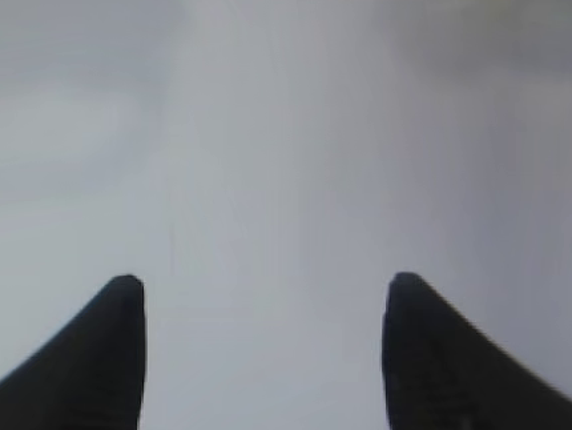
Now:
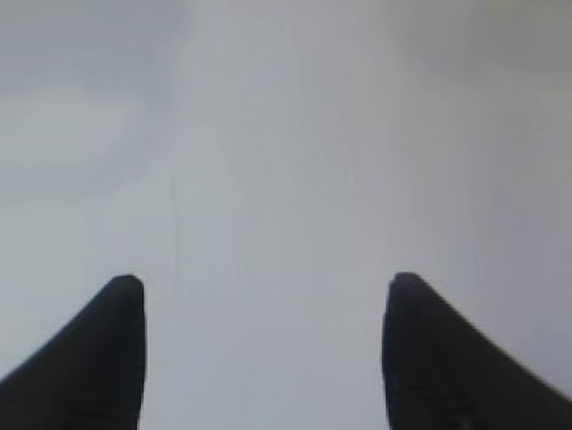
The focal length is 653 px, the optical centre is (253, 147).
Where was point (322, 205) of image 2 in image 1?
[318, 202]
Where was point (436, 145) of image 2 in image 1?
[432, 142]
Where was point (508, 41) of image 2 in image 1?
[504, 38]
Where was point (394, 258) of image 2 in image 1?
[390, 258]
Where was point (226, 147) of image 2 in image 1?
[222, 144]
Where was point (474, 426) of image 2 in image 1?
on the gripper
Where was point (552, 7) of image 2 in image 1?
[547, 3]
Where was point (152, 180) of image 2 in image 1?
[147, 178]
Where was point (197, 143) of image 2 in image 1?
[192, 140]
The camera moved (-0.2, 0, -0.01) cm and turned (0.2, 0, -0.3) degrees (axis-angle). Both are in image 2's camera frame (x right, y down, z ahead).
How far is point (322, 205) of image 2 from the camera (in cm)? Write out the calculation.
Match in image 1: (318, 202)
Lens distortion: small
With the camera's turn undone = (318, 202) rotated by (-0.2, 0, 0.3) degrees = (318, 205)
Parallax in x = 318 - 322 = -4 px, too small to triangulate
Depth by eye ~ 28.8 cm
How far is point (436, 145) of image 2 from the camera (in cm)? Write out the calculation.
Match in image 1: (432, 142)
Lens distortion: small
With the camera's turn undone = (432, 142) rotated by (-0.2, 0, 0.3) degrees = (432, 145)
Parallax in x = 432 - 436 = -4 px, too small to triangulate
Depth by eye ~ 29.1 cm
